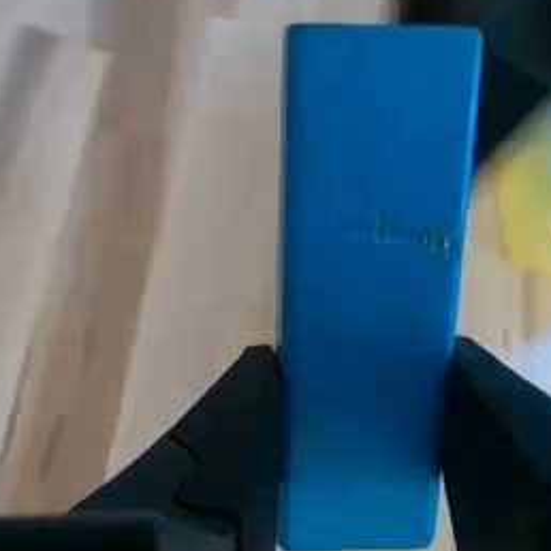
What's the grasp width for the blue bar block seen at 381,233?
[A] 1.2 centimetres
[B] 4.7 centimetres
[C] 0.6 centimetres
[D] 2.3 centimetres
[D] 2.3 centimetres
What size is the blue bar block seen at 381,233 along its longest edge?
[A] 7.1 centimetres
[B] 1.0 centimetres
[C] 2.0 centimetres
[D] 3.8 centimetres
[A] 7.1 centimetres
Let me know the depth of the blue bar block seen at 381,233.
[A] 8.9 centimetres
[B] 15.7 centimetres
[A] 8.9 centimetres
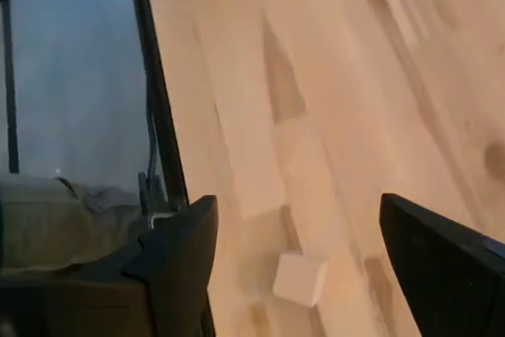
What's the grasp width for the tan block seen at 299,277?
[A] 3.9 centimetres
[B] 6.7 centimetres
[A] 3.9 centimetres
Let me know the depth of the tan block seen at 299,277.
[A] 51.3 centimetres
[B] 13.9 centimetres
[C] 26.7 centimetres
[C] 26.7 centimetres
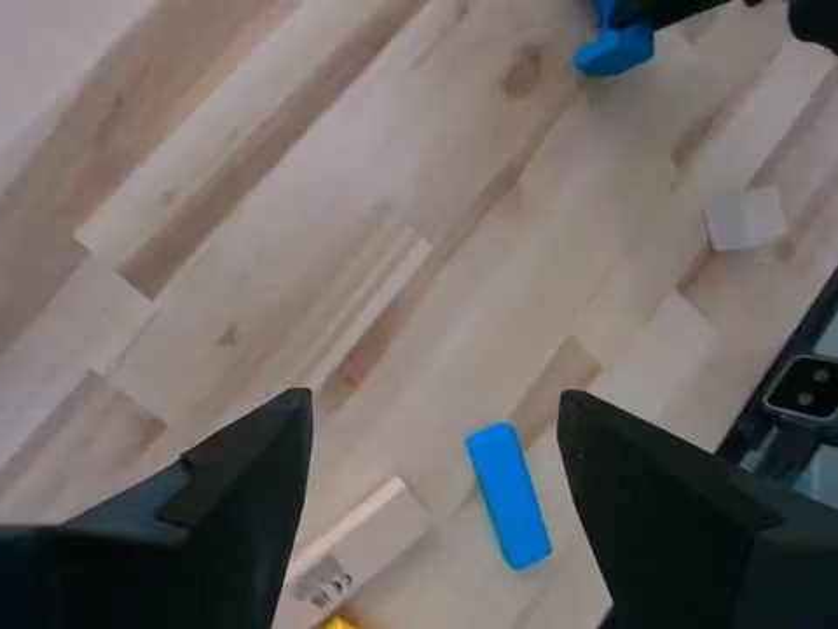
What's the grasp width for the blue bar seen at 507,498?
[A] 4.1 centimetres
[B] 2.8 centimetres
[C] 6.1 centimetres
[B] 2.8 centimetres
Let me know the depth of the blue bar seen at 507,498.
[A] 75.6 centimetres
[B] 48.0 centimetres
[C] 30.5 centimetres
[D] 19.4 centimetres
[C] 30.5 centimetres
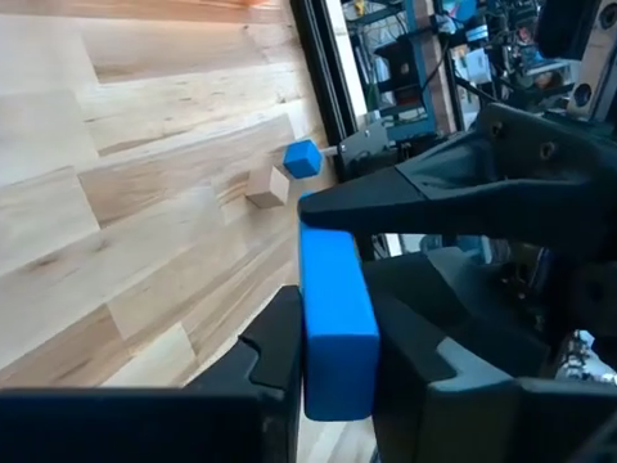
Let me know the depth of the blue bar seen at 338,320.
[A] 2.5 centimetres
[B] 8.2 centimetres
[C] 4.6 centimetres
[B] 8.2 centimetres
